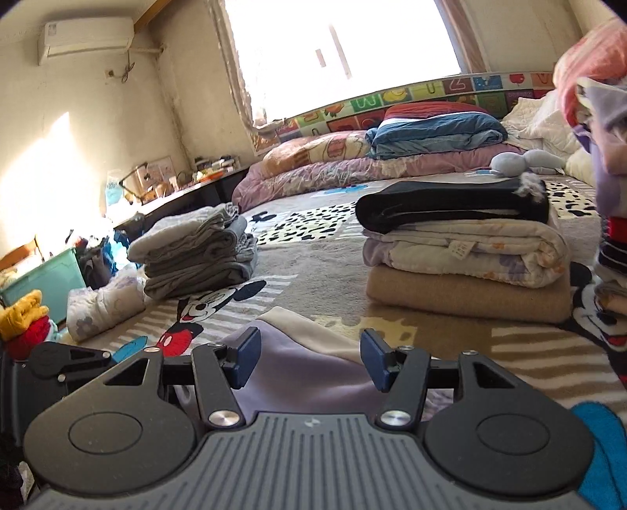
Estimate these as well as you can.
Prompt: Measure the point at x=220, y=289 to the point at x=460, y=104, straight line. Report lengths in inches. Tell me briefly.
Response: They're about 55.0 in apart.

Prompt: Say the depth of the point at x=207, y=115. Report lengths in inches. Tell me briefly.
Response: That's 75.4 in.

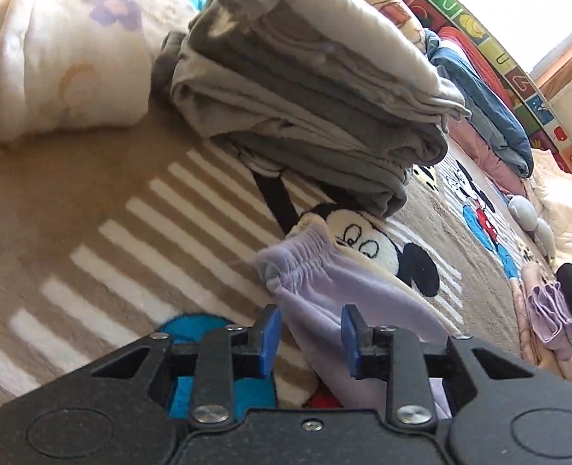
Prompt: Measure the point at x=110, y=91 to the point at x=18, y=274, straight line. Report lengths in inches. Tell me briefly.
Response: They're about 4.5 in apart.

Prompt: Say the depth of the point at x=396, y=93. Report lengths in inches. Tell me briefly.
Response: That's 9.6 in.

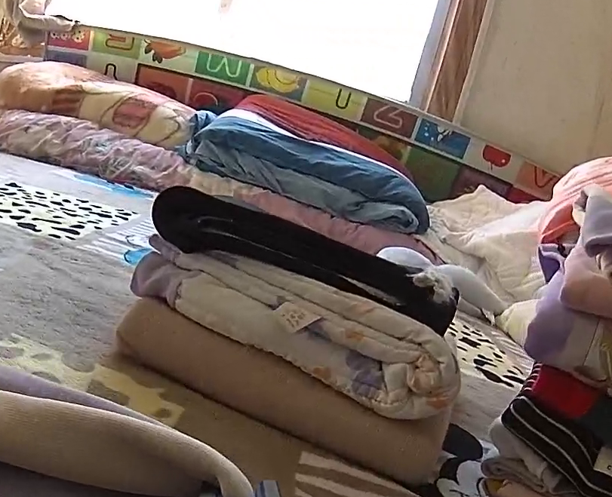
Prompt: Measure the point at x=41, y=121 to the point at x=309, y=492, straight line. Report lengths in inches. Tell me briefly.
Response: They're about 48.8 in apart.

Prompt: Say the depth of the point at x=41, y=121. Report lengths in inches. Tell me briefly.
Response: That's 49.3 in.

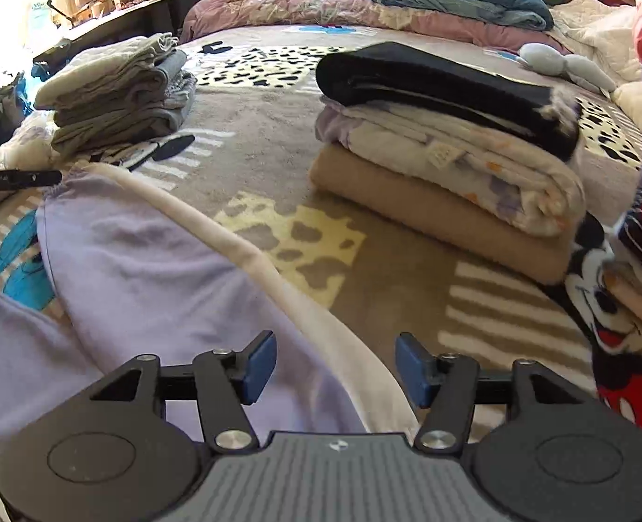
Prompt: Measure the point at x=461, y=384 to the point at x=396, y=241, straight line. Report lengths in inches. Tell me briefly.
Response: They're about 8.5 in apart.

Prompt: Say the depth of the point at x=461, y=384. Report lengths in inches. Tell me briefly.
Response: That's 3.0 in.

